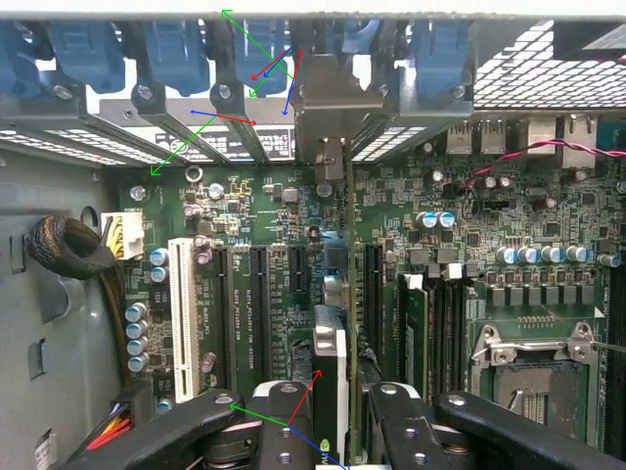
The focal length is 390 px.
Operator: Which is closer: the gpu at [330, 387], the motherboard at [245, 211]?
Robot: The gpu
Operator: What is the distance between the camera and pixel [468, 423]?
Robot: 3.6 inches
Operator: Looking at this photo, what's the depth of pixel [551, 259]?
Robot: 8.4 inches
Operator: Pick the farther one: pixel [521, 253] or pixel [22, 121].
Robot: Pixel [521, 253]
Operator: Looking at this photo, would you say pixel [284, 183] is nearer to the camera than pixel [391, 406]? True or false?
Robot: False
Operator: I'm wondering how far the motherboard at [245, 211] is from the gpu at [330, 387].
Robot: 4.5 inches
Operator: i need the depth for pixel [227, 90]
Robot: 3.9 inches
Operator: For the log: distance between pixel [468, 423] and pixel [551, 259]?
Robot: 6.2 inches
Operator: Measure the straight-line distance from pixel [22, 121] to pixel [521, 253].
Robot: 9.0 inches
